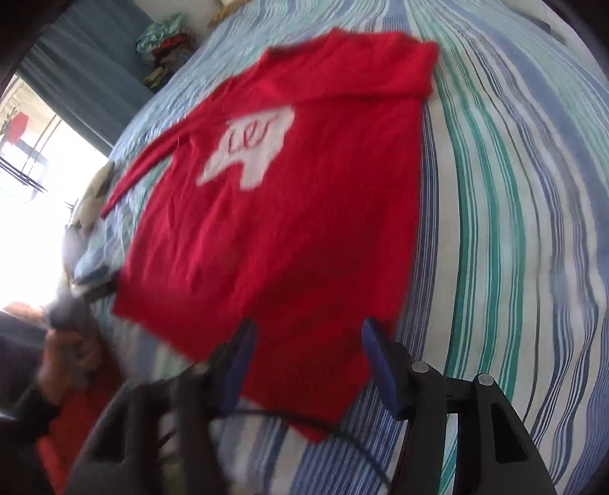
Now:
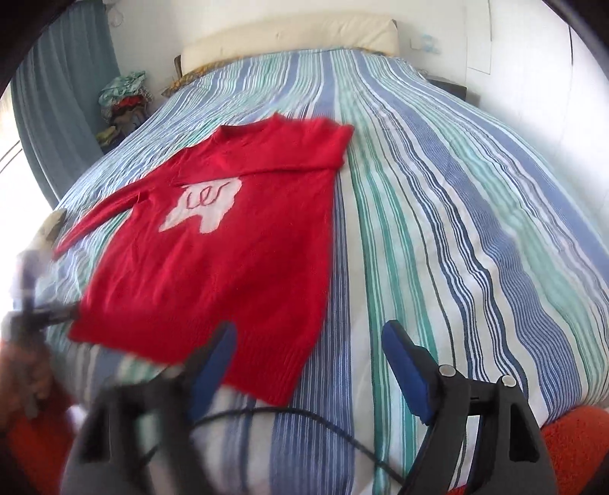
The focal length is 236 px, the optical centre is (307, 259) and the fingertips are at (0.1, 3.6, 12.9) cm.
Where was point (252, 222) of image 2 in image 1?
[308, 173]
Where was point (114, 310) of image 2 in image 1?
[151, 286]
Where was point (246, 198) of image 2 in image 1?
[299, 138]
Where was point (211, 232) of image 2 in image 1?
[254, 186]
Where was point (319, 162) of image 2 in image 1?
[398, 86]
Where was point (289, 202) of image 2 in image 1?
[358, 144]
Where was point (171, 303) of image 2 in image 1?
[206, 284]
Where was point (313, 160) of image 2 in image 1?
[389, 84]
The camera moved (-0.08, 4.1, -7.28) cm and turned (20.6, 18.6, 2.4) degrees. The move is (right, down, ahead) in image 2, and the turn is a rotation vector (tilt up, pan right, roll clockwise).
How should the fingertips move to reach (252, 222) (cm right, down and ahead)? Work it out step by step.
In image 1: (308, 173)
Lens distortion: small
Corrected for the turn = (308, 173) rotated by (-20.6, -18.6, -2.4) degrees = (228, 262)
Parallax in y = 262 - 222 = 40 px
Pixels from centre = 262 - 259 = 3 px
Depth = (focal length * move down - pixels from centre * move ahead) / parallax = (236 * 4.1 - 3 * (-7.28)) / 40 = (967.6 - (-21.84)) / 40 = 989.44 / 40 = 24.7 cm
Right of the camera = (x - centre x) * depth / focal length = (252 - 307) * 24.7 / 236 = -5.8 cm
Down from the camera = (y - centre y) * depth / focal length = (222 - 259) * 24.7 / 236 = -3.9 cm
From the fingertips = (right, down, depth) - fingertips = (-5.8, -3.9, 24.7) - (0.1, 3.6, 12.9) = (-5.9, -7.5, 11.8) cm
Between the fingers? no
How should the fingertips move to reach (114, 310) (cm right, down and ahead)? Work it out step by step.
In image 1: (151, 286)
Lens distortion: too large to triangulate
Estimated depth: about 19.8 cm
Right of the camera: about -22.1 cm
Down from the camera: about 5.8 cm
From the fingertips = (right, down, depth) - fingertips = (-22.1, 5.8, 19.8) - (0.1, 3.6, 12.9) = (-22.2, 2.2, 6.9) cm
Between the fingers? no
